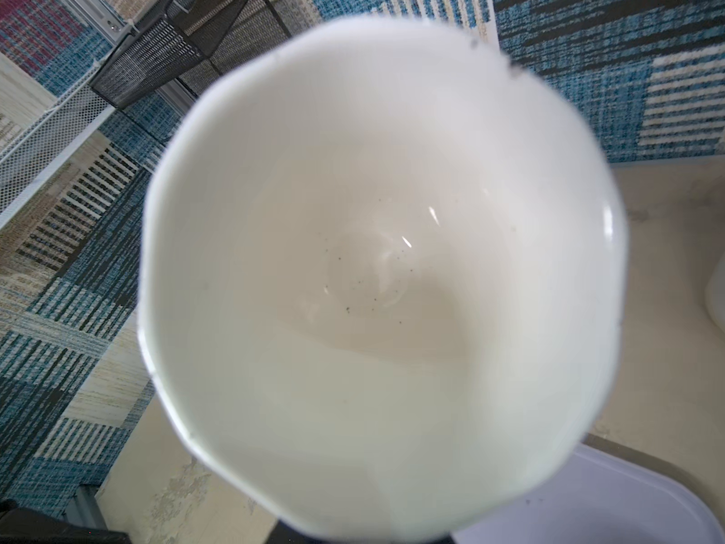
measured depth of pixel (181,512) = 46.3 cm
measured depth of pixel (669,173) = 35.3 cm
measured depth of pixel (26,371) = 54.1 cm
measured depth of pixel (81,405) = 60.5 cm
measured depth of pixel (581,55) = 33.7 cm
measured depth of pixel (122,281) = 63.5 cm
